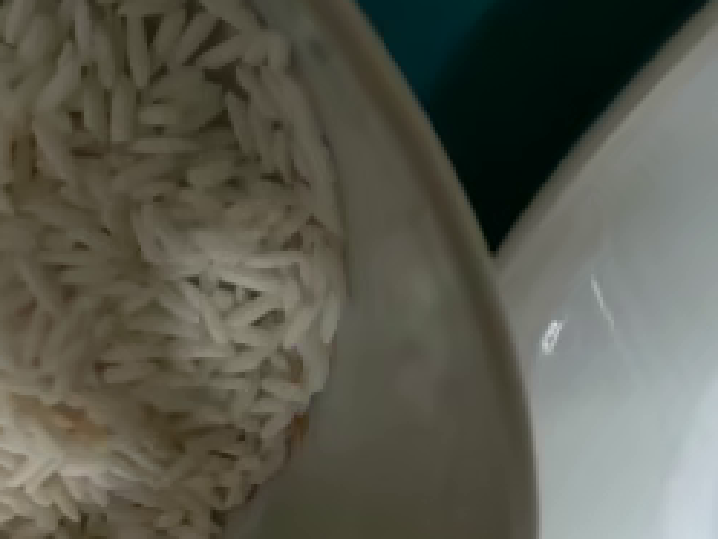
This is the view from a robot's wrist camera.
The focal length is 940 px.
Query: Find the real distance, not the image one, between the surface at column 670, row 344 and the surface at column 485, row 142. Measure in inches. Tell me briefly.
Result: Around 1.2 inches, point to point.
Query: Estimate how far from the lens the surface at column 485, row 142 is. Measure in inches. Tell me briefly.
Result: Maybe 3.4 inches.
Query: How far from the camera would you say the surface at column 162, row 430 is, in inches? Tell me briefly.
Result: That's 3.7 inches.
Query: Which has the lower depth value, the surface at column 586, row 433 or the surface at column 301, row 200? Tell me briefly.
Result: That's the surface at column 301, row 200.
